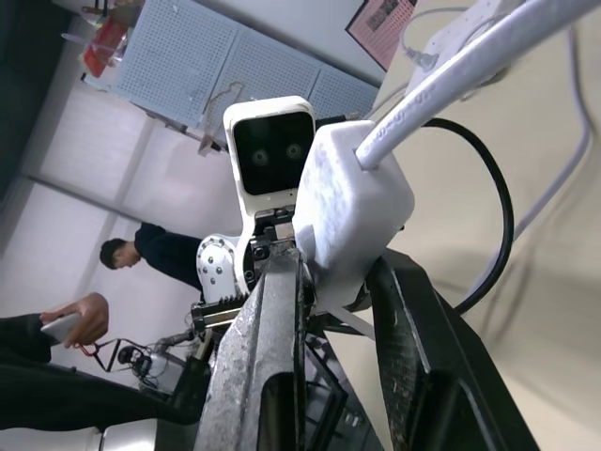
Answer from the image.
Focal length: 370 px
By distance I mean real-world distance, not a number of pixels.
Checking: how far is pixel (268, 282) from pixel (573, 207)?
21.9 cm
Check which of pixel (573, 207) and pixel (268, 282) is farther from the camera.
Pixel (573, 207)
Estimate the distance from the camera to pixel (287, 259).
7.9 cm
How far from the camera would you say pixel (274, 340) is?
6.4 cm
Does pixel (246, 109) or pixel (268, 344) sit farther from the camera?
Pixel (246, 109)
